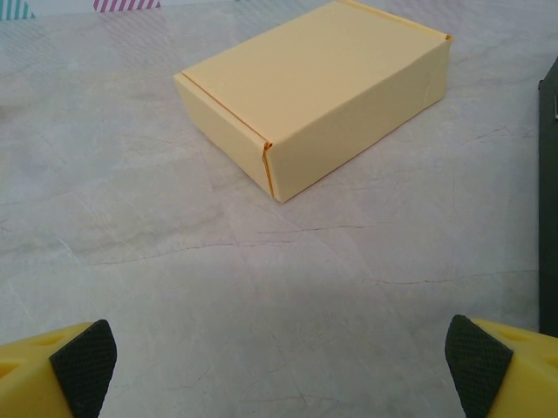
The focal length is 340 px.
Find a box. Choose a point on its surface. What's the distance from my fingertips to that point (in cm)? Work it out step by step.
Where the fingertips would meet: at (280, 339), depth ≈ 9.3 cm
Box: at (297, 99), depth ≈ 19.4 cm
Forward = object depth − fingertip depth = 19.4 − 9.3 = 10.1 cm
Right of the fingertips ≈ 1.1 cm
Down from the fingertips ≈ -9.8 cm
Straight-line distance = √(forward² + right² + down²) = √(10.1² + 1.1² + (-9.8)²) = 14.1 cm
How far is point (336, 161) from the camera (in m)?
0.208
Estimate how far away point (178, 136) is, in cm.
25.5
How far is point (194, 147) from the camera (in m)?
0.245
